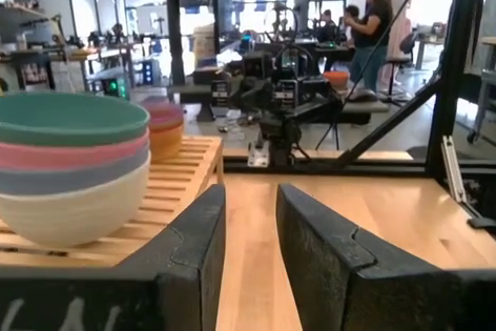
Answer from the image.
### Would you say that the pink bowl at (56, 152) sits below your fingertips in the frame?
No

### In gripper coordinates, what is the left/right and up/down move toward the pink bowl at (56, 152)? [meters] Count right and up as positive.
-0.131, -0.034

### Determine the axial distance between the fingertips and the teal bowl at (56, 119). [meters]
0.242

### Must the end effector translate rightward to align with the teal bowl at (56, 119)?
No

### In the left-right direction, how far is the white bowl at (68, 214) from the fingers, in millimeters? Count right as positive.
-131

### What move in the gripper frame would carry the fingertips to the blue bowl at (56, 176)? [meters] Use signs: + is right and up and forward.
-0.134, -0.052, 0.131

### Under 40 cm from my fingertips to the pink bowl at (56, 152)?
Yes

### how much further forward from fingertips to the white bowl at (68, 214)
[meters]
0.134

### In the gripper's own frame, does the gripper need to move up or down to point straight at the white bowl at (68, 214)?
down

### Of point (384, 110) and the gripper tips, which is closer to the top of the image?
Point (384, 110)

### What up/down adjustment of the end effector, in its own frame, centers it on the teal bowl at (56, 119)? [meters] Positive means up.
-0.039

